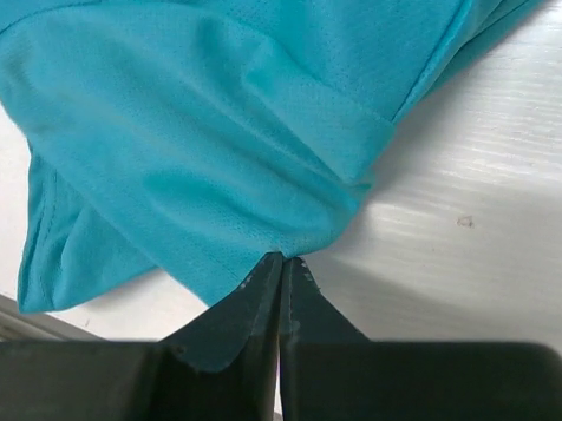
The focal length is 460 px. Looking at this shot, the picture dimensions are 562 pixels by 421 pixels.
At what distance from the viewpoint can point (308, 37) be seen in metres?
0.128

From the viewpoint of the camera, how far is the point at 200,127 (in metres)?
0.157

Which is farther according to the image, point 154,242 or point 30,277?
point 30,277

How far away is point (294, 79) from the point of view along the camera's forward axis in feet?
0.422

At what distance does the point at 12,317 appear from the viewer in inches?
11.57

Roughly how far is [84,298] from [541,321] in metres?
0.189

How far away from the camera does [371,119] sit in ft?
0.405

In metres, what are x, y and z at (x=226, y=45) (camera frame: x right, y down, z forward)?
(-0.017, -0.050, 0.143)

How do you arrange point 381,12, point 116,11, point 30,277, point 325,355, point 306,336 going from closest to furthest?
point 325,355, point 306,336, point 381,12, point 116,11, point 30,277

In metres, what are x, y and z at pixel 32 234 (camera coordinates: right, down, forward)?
(-0.120, 0.012, 0.228)

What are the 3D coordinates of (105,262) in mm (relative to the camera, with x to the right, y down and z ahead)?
(-79, 24, 213)

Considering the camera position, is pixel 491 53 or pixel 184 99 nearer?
pixel 491 53

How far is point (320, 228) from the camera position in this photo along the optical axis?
0.498 ft

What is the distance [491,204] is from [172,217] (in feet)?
0.361

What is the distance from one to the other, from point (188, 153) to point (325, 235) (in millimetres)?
54

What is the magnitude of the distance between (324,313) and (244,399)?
0.030m

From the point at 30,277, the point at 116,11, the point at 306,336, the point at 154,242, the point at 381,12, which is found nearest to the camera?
the point at 306,336

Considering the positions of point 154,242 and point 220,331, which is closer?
point 220,331

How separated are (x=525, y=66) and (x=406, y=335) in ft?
0.327

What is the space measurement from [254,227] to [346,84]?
58mm

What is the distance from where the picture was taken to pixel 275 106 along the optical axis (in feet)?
0.436

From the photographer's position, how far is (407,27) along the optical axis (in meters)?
0.121

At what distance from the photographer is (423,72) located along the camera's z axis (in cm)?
12.3
